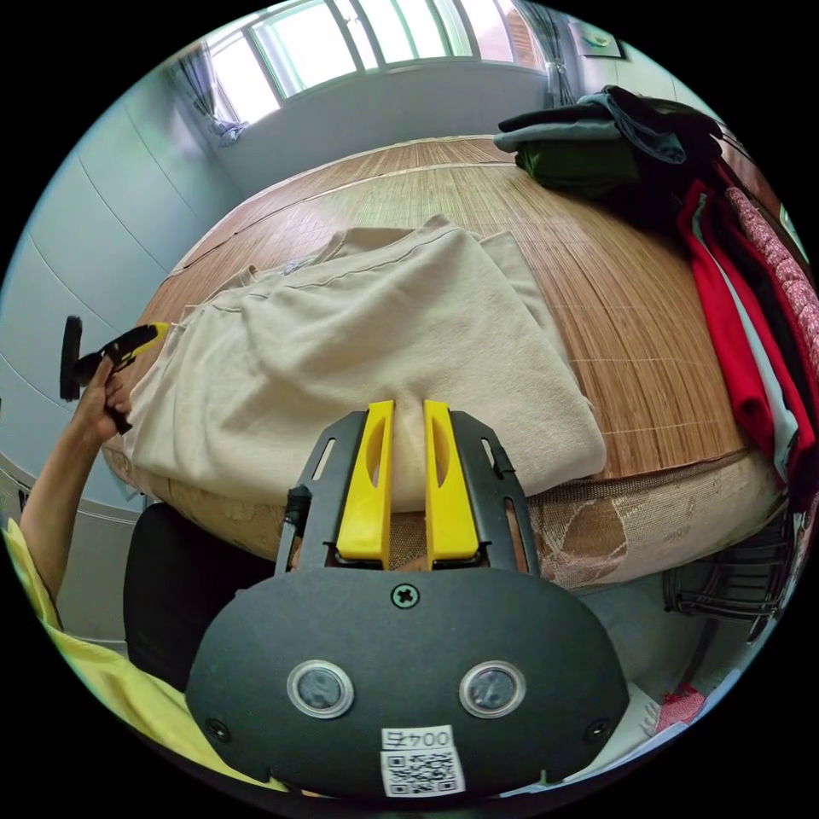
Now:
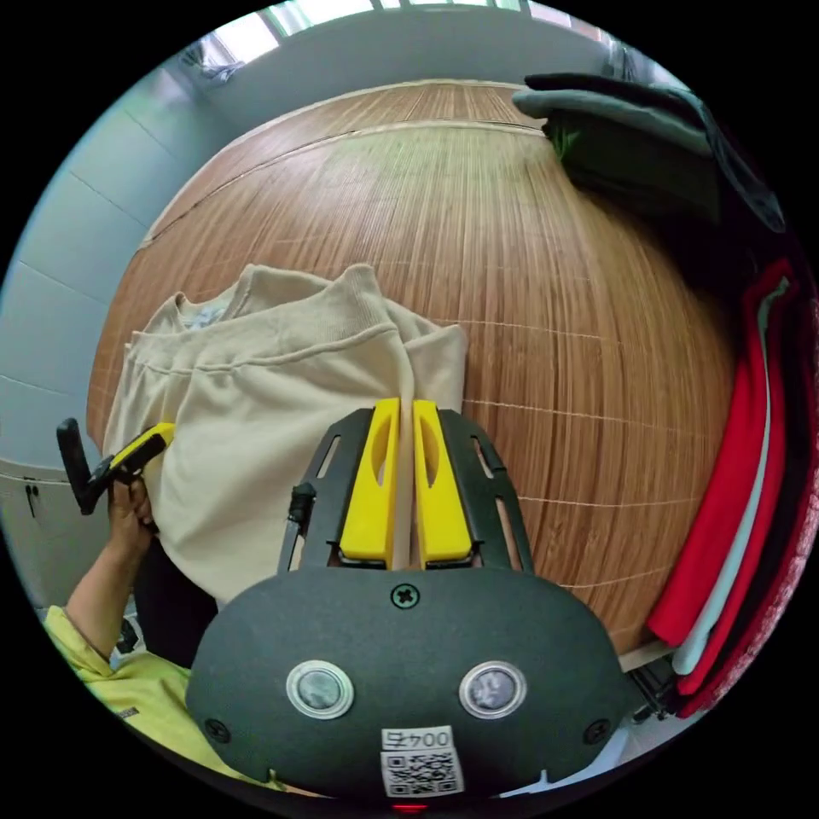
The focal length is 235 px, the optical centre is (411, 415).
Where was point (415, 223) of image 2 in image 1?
[458, 210]
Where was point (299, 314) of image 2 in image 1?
[399, 241]
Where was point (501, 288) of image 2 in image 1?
[524, 230]
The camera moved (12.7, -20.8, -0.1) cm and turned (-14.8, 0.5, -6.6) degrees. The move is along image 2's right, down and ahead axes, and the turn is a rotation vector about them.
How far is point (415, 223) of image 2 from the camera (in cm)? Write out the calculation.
Same point in image 1: (458, 210)
Lens distortion: too large to triangulate
Depth by eye ≈ 23.1 cm
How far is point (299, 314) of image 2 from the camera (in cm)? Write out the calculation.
Same point in image 1: (399, 241)
Lens distortion: too large to triangulate
Depth by eye ≈ 21.1 cm
